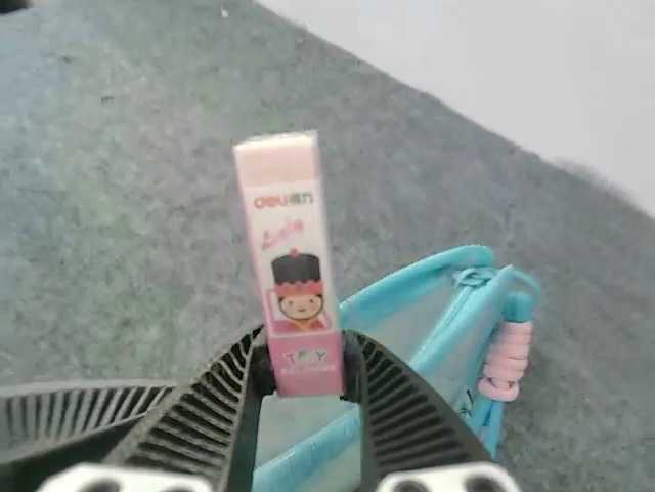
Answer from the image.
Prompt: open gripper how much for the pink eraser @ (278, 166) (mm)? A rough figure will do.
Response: 18mm

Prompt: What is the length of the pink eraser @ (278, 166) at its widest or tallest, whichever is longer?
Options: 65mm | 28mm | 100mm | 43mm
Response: 65mm

